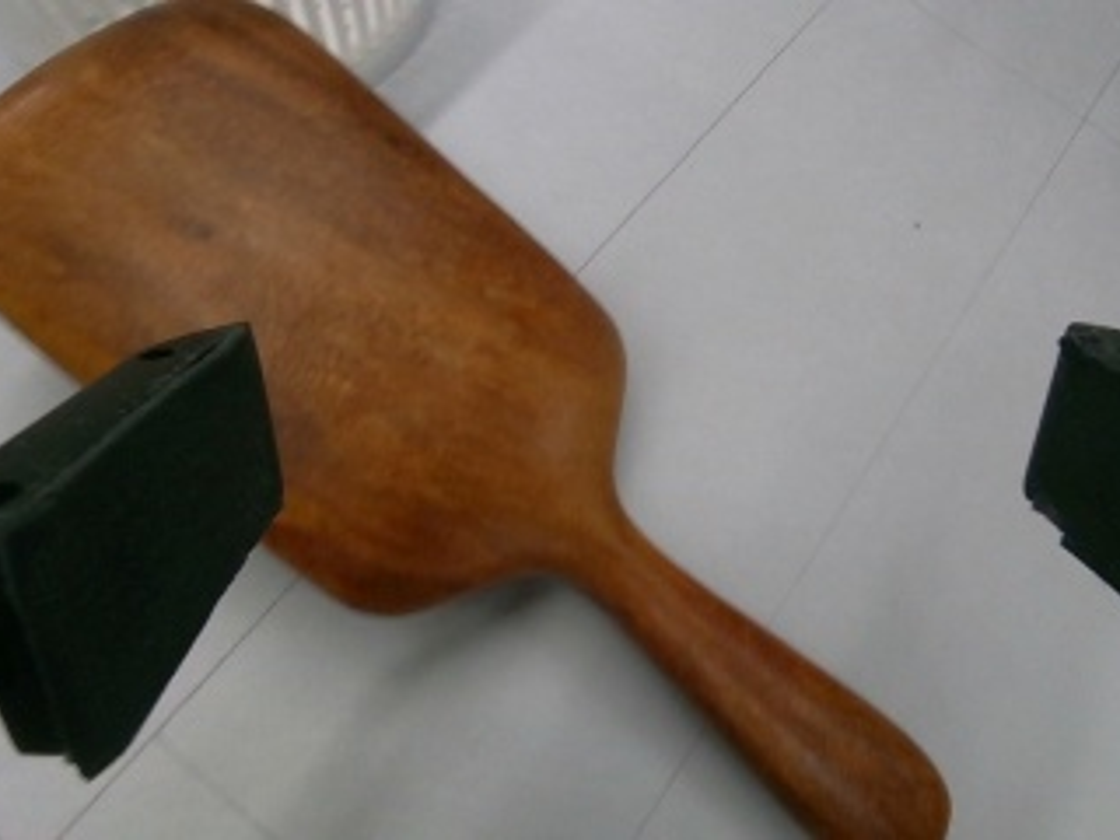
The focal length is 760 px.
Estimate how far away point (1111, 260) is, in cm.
23.4
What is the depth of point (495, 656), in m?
0.171
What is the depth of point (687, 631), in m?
0.155
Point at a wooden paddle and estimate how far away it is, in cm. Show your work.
Location: (355, 351)
Edge pixels: (348, 601), (599, 310)
Size in pixels = sqrt((599 - 348)^2 + (601 - 310)^2) = 384 px
Physical size ≈ 7.7 cm
Distance = focal length * physical size / size in pixels = 760 * 7.7 / 384 = 15.2 cm
